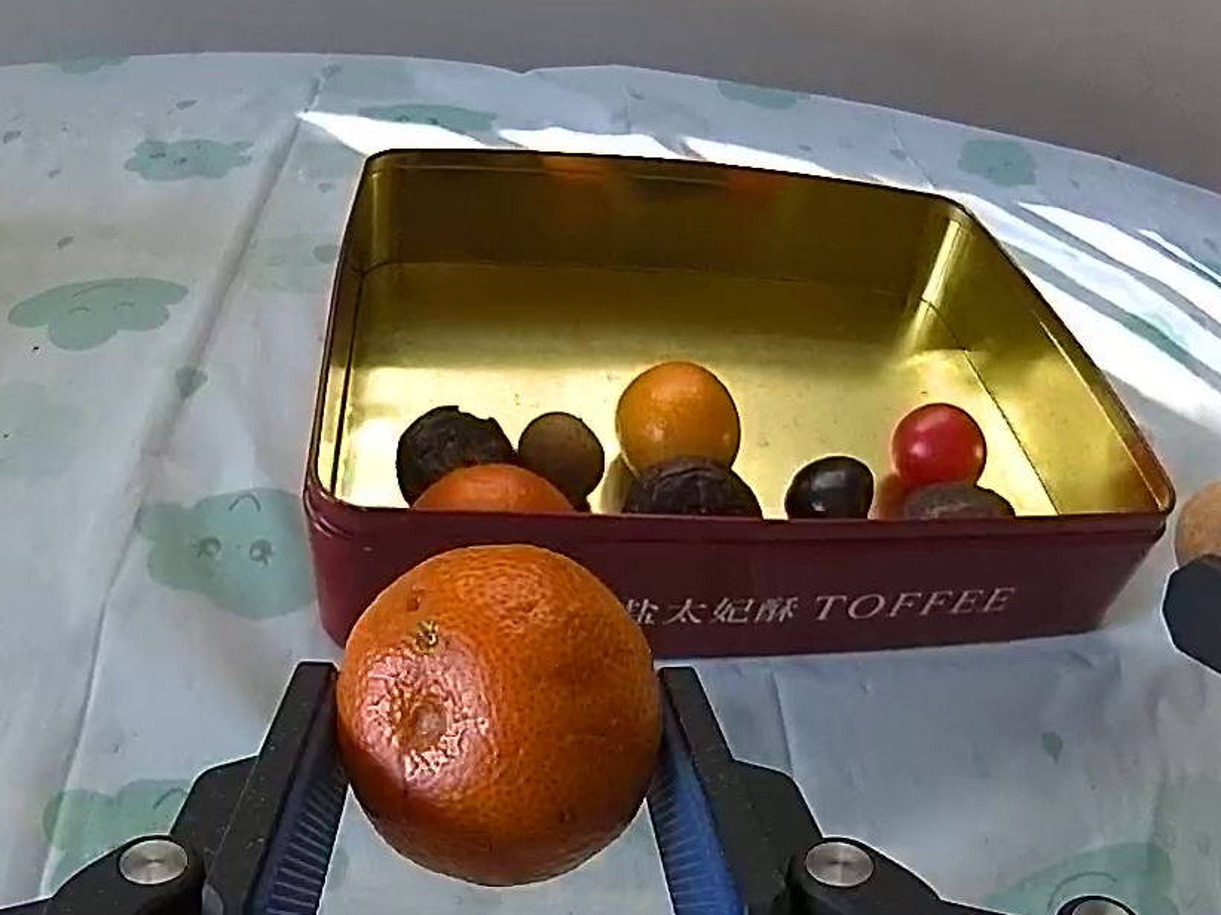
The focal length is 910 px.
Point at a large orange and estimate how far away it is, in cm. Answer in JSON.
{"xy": [499, 701], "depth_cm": 9.7}
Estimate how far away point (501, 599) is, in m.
0.104
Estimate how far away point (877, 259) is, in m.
0.345
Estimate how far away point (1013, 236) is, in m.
0.416
